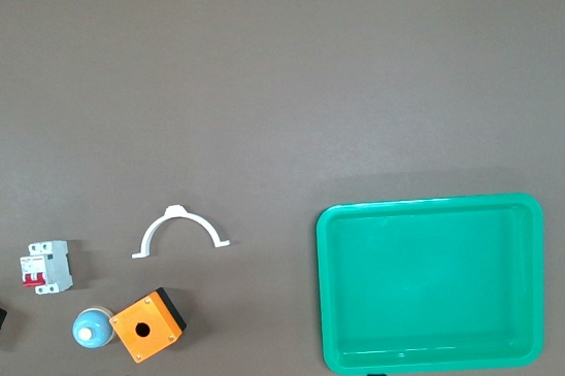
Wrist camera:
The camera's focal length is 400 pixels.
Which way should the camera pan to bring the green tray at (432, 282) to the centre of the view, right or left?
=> Right
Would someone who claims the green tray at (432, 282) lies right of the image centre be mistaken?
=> No
